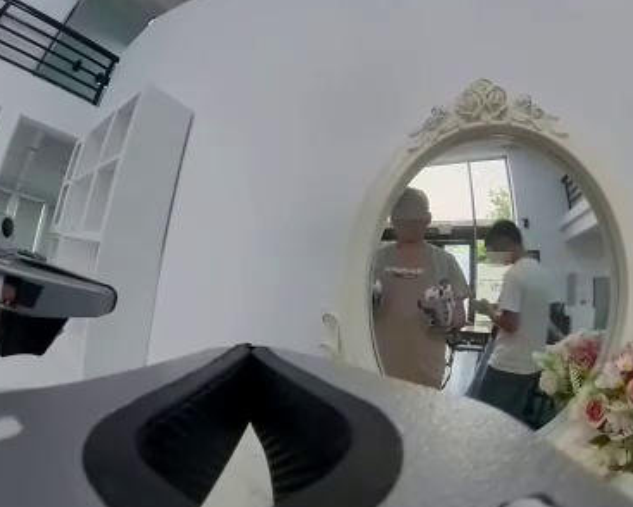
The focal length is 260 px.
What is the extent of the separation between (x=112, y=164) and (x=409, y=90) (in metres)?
1.00

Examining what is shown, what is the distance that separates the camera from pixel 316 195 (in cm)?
61.0

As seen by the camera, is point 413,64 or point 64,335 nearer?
point 413,64

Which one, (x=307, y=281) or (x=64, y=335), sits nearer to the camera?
(x=307, y=281)

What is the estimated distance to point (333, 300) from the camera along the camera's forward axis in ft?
1.83

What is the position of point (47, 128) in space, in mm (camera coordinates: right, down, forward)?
(-2537, -1182, 1468)

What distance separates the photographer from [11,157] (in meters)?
1.85

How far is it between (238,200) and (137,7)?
421.3 cm

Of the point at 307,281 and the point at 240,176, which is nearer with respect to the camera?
the point at 307,281

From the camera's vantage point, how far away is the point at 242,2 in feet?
3.06

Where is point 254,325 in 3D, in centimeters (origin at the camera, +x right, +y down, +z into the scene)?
(-15.0, 18.3, 63.5)

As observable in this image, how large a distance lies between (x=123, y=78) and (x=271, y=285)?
8.303ft

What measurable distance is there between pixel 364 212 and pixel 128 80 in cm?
235.1

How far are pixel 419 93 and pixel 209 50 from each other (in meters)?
1.06

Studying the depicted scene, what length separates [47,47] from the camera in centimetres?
123.9

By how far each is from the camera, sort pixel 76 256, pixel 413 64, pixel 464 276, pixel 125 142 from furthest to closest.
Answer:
pixel 76 256 > pixel 125 142 > pixel 413 64 > pixel 464 276

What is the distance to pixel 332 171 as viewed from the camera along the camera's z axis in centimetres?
59.9

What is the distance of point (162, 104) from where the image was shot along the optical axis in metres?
0.80

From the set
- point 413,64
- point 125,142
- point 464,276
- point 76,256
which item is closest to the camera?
point 464,276

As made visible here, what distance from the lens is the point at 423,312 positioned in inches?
18.55

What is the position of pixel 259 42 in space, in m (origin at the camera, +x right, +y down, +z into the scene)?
(-0.181, -0.819, 0.803)

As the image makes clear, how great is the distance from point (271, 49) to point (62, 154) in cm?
315.2

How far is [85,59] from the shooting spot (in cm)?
164.3
